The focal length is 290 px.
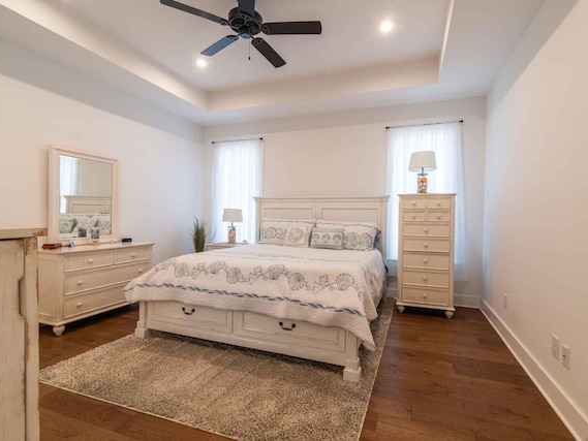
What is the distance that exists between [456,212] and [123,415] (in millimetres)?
3745

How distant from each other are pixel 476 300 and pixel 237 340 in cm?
291

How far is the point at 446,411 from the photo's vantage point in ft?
5.27

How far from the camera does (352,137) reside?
408 centimetres

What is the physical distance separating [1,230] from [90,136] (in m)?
3.38

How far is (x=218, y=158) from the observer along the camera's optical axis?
496cm

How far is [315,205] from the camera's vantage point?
4.17 metres

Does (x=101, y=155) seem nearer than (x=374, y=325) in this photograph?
No

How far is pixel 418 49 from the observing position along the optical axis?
3039 mm

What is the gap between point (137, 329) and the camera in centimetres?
261

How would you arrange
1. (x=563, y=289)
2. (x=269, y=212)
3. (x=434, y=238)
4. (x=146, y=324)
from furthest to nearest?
(x=269, y=212), (x=434, y=238), (x=146, y=324), (x=563, y=289)

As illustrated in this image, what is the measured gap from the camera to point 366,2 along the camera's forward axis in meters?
2.41

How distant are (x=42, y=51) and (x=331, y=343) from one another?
368 cm

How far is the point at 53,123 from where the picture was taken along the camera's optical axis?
10.1ft

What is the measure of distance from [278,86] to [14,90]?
266 centimetres

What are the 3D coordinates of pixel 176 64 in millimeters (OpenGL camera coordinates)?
(-1393, 1856, -3537)

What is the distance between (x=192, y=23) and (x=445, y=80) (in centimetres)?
266

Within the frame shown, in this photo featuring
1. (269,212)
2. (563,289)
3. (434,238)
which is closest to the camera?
(563,289)

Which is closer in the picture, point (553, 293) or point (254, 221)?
point (553, 293)

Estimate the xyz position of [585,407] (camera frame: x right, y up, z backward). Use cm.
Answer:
(145, -93, -138)

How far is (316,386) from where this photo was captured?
6.04 feet

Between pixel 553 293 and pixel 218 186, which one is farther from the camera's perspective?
pixel 218 186

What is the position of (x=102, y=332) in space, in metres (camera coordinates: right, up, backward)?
(-1.75, -1.03, -2.77)
